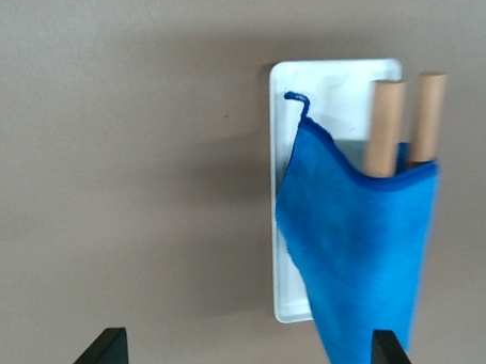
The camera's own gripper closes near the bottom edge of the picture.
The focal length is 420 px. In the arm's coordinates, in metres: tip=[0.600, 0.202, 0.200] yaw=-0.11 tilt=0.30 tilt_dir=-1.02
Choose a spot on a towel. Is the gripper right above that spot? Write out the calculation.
Towel: at (363, 264)
Spot straight below the gripper: (219, 199)
Error right in the image ≈ 0.077 m
Error up in the image ≈ -0.004 m
Image right, in the arm's axes = (cos(yaw), sin(yaw)) = (cos(-0.11), sin(-0.11)) = (0.994, -0.110)
Image up, in the arm's axes = (-sin(yaw), cos(yaw)) = (0.110, 0.994)
Move = error right × image right + error up × image up = 0.077 × (0.994, -0.110) + (-0.004) × (0.110, 0.994) = (0.076, -0.012) m
New position = tip + move = (0.600, 0.202) + (0.076, -0.012) = (0.676, 0.190) m
Distance to move = √(0.076² + (-0.012)²) = 0.077 m
Lined up (within 0.02 m)? 0.077 ≥ 0.02, so no
